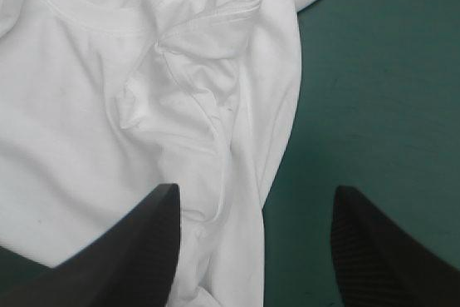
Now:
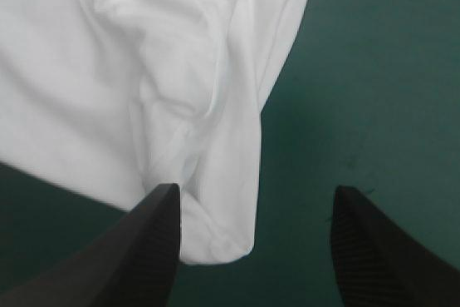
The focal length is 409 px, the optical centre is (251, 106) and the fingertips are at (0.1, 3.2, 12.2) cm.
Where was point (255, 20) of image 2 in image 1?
[253, 127]
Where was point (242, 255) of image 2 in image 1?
out of view
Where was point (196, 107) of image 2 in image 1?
[206, 213]
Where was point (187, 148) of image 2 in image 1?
[200, 248]
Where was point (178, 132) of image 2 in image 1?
[191, 235]
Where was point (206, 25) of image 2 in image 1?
[212, 137]
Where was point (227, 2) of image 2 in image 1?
[230, 114]
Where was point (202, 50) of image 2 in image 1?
[209, 160]
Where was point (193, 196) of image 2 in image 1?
[207, 291]
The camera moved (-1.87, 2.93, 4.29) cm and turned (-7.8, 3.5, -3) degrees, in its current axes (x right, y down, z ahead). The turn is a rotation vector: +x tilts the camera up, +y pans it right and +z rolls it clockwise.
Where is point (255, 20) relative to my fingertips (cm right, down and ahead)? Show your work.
Match in image 1: (253, 127)
Lens distortion: small
With the camera's turn undone = (253, 127) rotated by (7.8, -3.5, 3) degrees = (228, 71)
Parallax in y = 71 - 20 = 51 px
Pixels from centre = 71 - 106 = -35 px
Depth = (focal length × move down - pixels from centre × move ahead) / parallax = (409 × 2.93 - (-35) × 4.29) / 51 = (1198.37 - (-150.15)) / 51 = 1348.52 / 51 = 26.4 cm
Right of the camera = (x - centre x) × depth / focal length = (255 - 251) × 26.4 / 409 = 0.3 cm
Down from the camera = (y - centre y) × depth / focal length = (20 - 106) × 26.4 / 409 = -5.6 cm
Offset = (right, down, depth) - fingertips = (0.3, -5.6, 26.4) - (0.1, 3.2, 12.2) = (0.2, -8.8, 14.2) cm
Between the fingers? no
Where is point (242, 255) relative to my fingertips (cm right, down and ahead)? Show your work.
Match in image 1: out of view, so can't triangulate
Depth by eye ≈ 27.7 cm
Right of the camera = (x - centre x) × depth / focal length = (242 - 251) × 27.7 / 409 = -0.6 cm
Down from the camera = (y - centre y) × depth / focal length = (255 - 106) × 27.7 / 409 = 10.1 cm
Offset = (right, down, depth) - fingertips = (-0.6, 10.1, 27.7) - (0.1, 3.2, 12.2) = (-0.7, 6.9, 15.5) cm
Between the fingers? no
